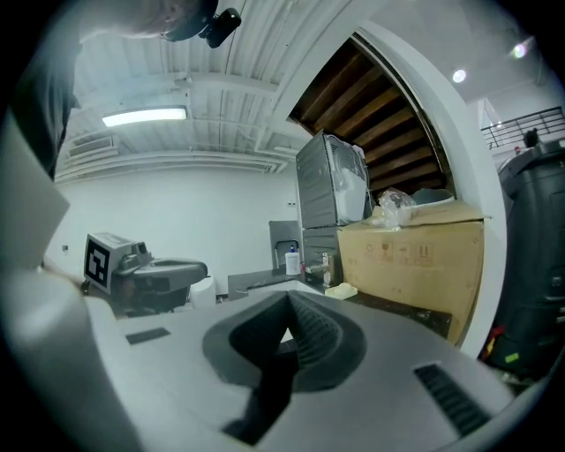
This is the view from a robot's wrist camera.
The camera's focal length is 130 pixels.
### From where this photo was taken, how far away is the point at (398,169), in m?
The camera is separated from the point at (398,169) by 1.60 meters.

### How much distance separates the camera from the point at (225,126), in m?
Relative to the camera, the point at (225,126) sits at a depth of 1.78 meters.

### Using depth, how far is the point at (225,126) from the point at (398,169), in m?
In the real scene, the point at (225,126) and the point at (398,169) are separated by 2.83 meters, point to point.

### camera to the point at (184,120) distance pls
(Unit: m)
The point at (184,120) has a depth from the camera of 1.40 meters.

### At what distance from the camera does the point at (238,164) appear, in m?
Along the camera's viewing axis, the point at (238,164) is 2.47 meters out.

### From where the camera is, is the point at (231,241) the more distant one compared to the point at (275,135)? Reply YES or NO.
YES

